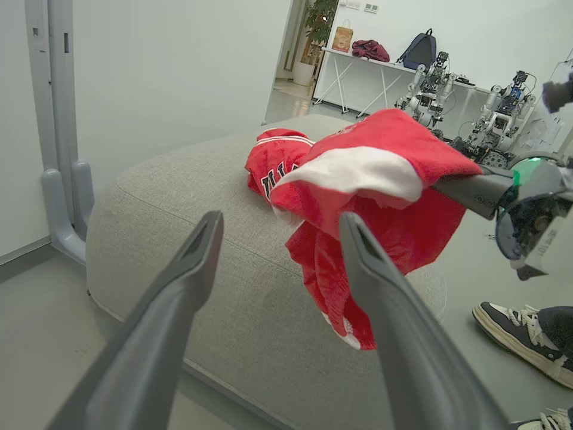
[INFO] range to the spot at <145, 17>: 67 centimetres.
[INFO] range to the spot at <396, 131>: 21 centimetres.
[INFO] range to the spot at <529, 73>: 298 centimetres.
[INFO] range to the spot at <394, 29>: 359 centimetres.
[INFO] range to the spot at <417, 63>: 341 centimetres.
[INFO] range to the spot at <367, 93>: 387 centimetres.
